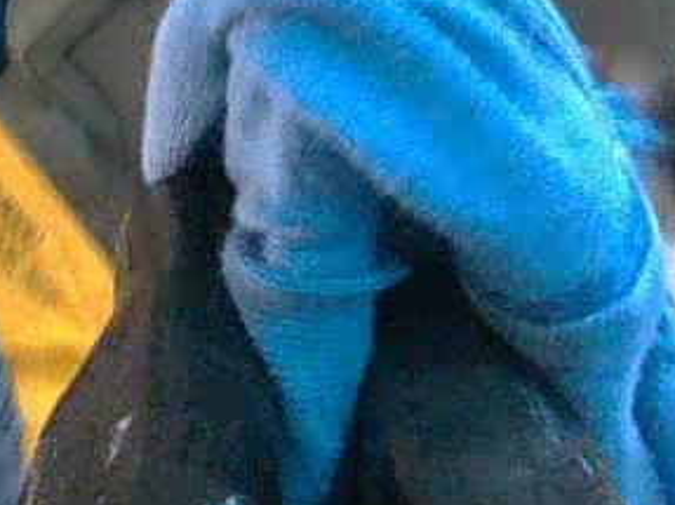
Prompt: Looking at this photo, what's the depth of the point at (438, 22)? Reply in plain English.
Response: I'd say 2.4 in.

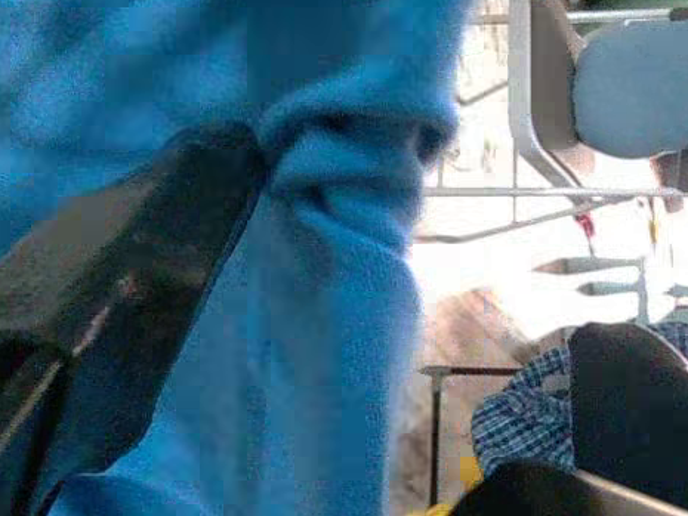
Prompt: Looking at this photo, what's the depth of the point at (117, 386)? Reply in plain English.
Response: I'd say 2.5 in.

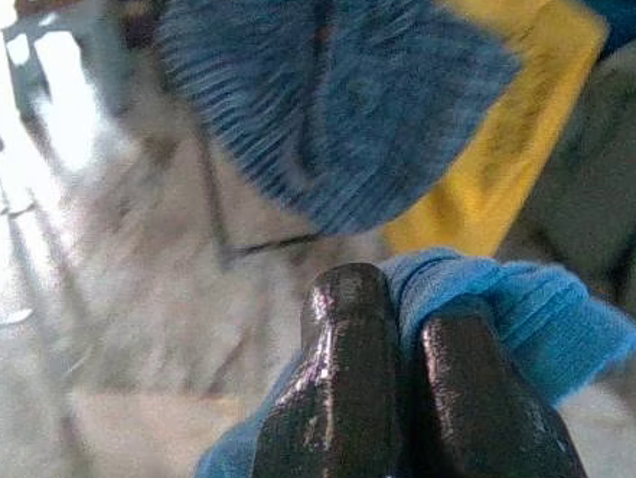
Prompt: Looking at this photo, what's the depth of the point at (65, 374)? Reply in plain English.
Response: I'd say 41.2 in.

